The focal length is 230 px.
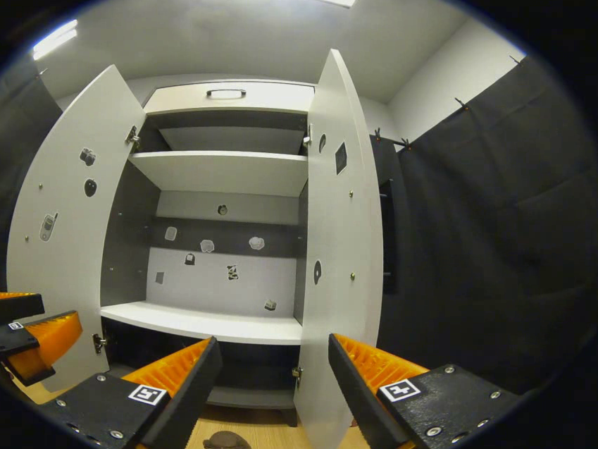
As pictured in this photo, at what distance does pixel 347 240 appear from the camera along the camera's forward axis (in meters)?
0.24

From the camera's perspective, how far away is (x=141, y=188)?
556 millimetres

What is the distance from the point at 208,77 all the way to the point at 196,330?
2.05m

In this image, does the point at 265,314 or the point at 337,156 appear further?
the point at 265,314

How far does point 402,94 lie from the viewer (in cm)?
155.9

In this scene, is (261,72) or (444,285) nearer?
(444,285)

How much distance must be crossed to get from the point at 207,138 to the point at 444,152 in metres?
1.01

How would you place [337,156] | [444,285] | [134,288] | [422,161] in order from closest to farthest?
1. [337,156]
2. [134,288]
3. [444,285]
4. [422,161]

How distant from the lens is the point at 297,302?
639mm

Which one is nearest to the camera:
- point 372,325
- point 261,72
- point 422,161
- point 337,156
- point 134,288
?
point 372,325

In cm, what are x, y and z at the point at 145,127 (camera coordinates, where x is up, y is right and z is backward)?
(33.4, -43.7, -48.8)

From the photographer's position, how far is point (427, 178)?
94.2 centimetres

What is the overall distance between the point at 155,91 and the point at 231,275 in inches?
29.86

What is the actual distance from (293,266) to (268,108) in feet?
1.82

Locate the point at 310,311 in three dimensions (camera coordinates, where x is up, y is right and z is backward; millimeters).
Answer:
(-163, 23, -350)

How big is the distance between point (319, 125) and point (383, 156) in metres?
0.79

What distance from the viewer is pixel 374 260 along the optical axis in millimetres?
188

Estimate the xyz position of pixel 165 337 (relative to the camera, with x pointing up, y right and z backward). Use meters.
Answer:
(-0.422, -0.424, -0.554)

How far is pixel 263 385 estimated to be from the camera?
437 mm

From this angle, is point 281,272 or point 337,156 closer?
point 337,156

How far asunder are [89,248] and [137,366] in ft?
1.26

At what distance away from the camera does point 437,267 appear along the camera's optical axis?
81.3cm

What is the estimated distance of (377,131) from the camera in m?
1.16
